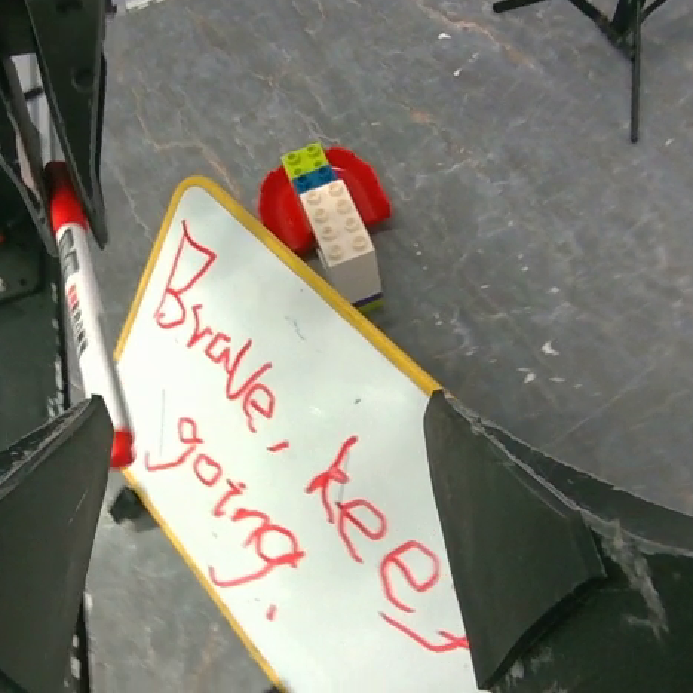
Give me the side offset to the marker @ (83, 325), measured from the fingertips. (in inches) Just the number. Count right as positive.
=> -2.3
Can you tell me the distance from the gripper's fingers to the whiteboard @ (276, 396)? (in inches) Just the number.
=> 7.4
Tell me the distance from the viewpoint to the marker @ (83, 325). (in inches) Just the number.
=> 7.9
